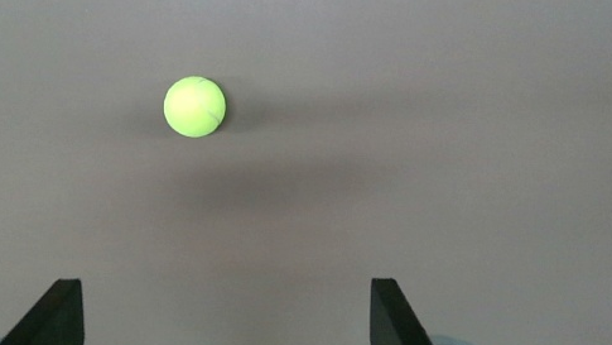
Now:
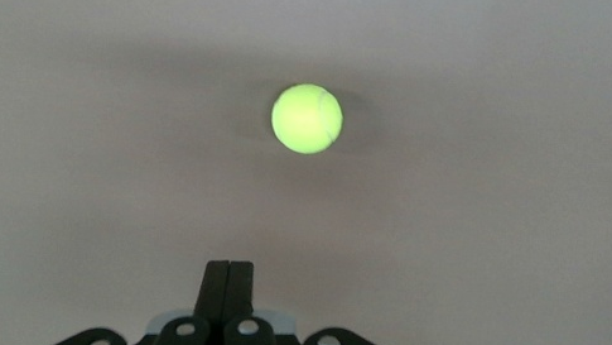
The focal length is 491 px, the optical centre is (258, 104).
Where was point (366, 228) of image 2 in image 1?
[278, 196]
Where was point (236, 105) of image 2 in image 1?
[137, 110]
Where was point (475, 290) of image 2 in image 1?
[390, 232]
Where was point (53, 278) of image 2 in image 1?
[15, 305]
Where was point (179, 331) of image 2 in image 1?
on the gripper
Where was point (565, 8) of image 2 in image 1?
out of view
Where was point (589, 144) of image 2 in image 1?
[449, 77]
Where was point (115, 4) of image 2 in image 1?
[15, 45]
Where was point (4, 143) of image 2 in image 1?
out of view
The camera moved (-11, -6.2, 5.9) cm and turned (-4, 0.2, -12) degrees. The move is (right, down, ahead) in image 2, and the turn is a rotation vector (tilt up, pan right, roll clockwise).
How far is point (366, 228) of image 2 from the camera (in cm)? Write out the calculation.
Same point in image 1: (278, 196)
Lens distortion: small
With the camera's turn undone = (278, 196) rotated by (4, -0.2, 12) degrees = (260, 163)
Parallax in x = 260 − 366 = -106 px
Pixels from centre = 260 − 258 = 2 px
Depth = (focal length × move right − pixels from centre × move ahead) ÷ parallax = (491 × (-11) − 2 × 5.9) ÷ (-106) = (-5401 − 11.8) ÷ (-106) = -5412.8 ÷ (-106) = 51.1 cm
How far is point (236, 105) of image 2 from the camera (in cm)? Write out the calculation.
Same point in image 1: (137, 110)
Lens distortion: small
With the camera's turn undone = (137, 110) rotated by (4, -0.2, 12) degrees = (140, 50)
Parallax in x = 140 − 236 = -96 px
Pixels from centre = 140 − 258 = -118 px
Depth = (focal length × move right − pixels from centre × move ahead) ÷ parallax = (491 × (-11) − (-118) × 5.9) ÷ (-96) = (-5401 − (-696.2)) ÷ (-96) = -4704.8 ÷ (-96) = 49.0 cm
